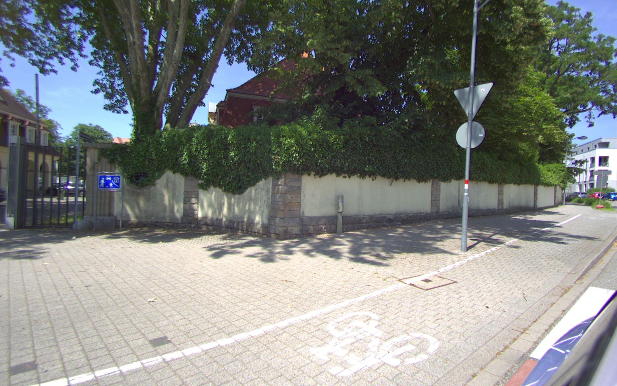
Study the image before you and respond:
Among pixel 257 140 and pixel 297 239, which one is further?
pixel 257 140

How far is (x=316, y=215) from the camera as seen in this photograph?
9.13 metres

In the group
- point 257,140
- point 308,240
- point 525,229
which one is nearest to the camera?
point 308,240

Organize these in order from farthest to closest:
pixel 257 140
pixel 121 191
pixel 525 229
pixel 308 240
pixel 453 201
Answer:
pixel 453 201, pixel 121 191, pixel 525 229, pixel 257 140, pixel 308 240

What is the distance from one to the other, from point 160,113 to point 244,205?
6.56m

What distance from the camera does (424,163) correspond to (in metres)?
11.2

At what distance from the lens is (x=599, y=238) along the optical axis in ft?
29.2

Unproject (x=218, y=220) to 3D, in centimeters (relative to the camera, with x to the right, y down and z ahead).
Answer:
(-283, 99, 1048)

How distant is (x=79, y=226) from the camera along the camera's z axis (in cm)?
1059

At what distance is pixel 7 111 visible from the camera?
28.8 meters

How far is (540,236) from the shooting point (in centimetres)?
895

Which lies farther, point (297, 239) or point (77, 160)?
point (77, 160)

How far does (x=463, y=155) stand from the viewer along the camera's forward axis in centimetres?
1319

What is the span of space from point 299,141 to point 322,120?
49.9 inches

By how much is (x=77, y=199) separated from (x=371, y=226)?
30.9 ft

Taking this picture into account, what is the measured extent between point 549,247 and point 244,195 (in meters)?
8.03

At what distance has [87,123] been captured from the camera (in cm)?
5148

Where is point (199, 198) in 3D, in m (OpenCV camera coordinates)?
(-3.57, 0.30, 10.90)

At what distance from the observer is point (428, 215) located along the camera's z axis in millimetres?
11839

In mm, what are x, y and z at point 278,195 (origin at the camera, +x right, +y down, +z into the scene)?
(-707, 148, 8649)

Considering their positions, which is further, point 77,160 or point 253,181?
point 77,160

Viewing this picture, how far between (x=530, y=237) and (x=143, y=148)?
12373 mm

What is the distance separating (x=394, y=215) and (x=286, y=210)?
4.21 meters
